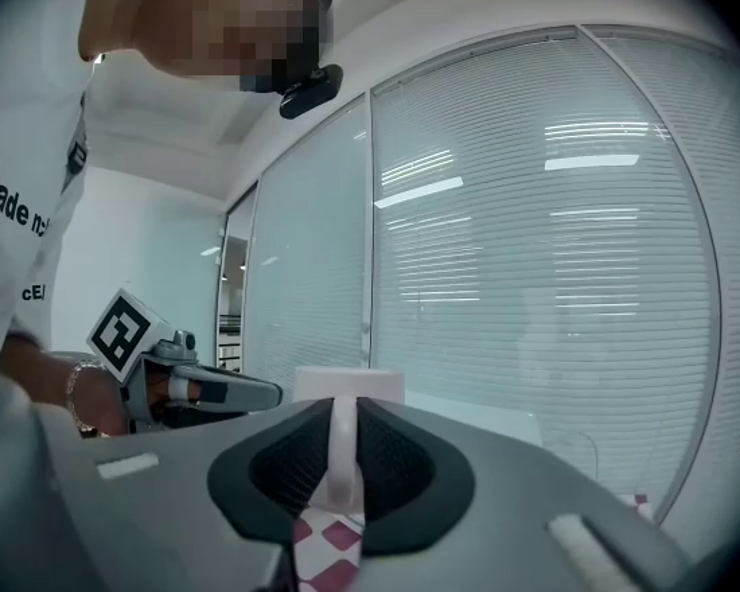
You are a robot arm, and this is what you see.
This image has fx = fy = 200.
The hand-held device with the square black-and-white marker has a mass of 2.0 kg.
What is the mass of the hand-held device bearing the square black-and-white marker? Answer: The mass of the hand-held device is 2.0 kg.
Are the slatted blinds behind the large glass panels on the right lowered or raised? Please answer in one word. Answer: Lowered
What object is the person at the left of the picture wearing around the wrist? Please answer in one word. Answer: Bracelet
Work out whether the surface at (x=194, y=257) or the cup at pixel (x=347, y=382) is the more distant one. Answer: Looks like the surface at (x=194, y=257).
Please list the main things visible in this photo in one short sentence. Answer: The photo shows a person wearing a bracelet, a hand-held gripper with a square black-and-white marker, a cup held in gripper jaws, and glass partitions with blinds.
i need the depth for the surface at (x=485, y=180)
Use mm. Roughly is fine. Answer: Looks like 550 mm.
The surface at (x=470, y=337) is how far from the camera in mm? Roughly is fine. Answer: Estimated at 542 mm.
